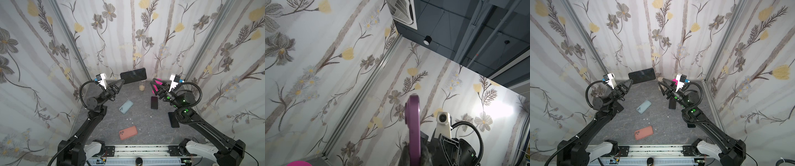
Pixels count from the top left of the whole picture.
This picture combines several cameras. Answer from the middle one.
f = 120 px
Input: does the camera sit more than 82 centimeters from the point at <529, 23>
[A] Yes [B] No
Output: A
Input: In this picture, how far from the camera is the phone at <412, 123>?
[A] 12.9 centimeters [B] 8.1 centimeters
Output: B
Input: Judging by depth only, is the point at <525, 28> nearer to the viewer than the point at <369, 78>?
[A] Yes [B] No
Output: B
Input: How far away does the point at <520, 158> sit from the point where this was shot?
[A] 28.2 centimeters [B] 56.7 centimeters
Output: B
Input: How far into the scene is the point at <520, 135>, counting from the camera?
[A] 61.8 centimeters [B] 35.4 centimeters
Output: A
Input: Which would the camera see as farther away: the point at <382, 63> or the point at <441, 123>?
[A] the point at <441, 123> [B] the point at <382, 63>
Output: B
